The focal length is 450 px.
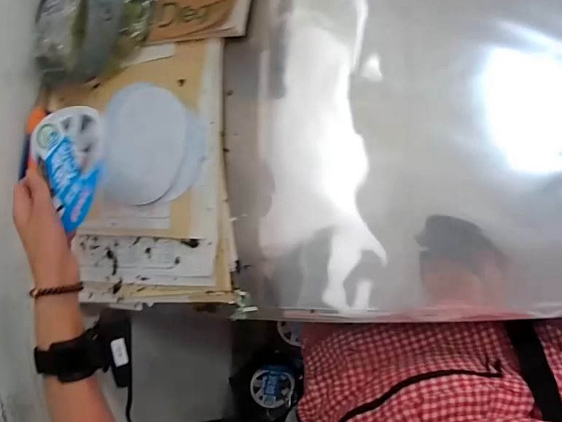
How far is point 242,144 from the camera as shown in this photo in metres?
0.515

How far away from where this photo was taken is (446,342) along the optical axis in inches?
19.04

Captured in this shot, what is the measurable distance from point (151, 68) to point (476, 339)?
20.65 inches

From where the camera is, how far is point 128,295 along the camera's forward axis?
55.7 cm

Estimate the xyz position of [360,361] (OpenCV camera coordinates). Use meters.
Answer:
(0.089, 0.178, 0.503)

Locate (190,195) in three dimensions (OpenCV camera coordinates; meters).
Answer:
(-0.107, -0.018, 0.520)

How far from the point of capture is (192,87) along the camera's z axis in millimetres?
523

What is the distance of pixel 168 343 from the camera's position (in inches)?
34.62

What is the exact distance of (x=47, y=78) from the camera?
1.890 ft

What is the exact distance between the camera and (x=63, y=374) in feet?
1.120

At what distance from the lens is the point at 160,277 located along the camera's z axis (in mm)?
536

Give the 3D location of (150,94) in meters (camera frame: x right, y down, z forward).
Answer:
(-0.171, -0.144, 0.544)

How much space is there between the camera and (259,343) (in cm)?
116.0
